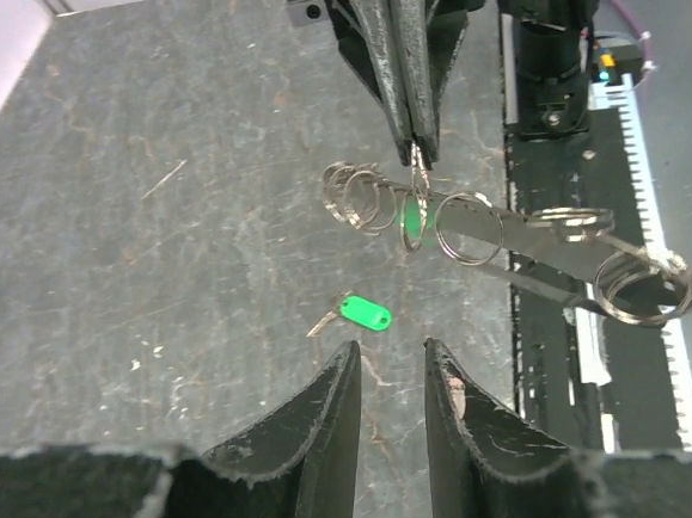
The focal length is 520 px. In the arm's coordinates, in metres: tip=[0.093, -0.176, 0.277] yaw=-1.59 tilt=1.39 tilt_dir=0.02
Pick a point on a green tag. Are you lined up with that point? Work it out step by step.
Green tag: pixel (359, 310)
Going straight down, the gripper lands at: (471, 485)
Offset right in the picture ≈ -0.088 m
Offset up in the picture ≈ 0.151 m
Picture right, in the arm's axes = (cos(yaw), sin(yaw)) = (cos(-1.59), sin(-1.59)) = (-0.019, -1.000)
Picture up, in the arm's axes = (-sin(yaw), cos(yaw)) = (1.000, -0.019)
Move = offset right · picture right + offset up · picture up = -0.088 · (-0.019, -1.000) + 0.151 · (1.000, -0.019) = (0.153, 0.085) m
Target = tip + move = (0.093, -0.176) + (0.153, 0.085) = (0.246, -0.091) m
Distance to move = √(0.153² + 0.085²) = 0.175 m
Lined up (within 0.02 m)? 0.175 ≥ 0.02, so no
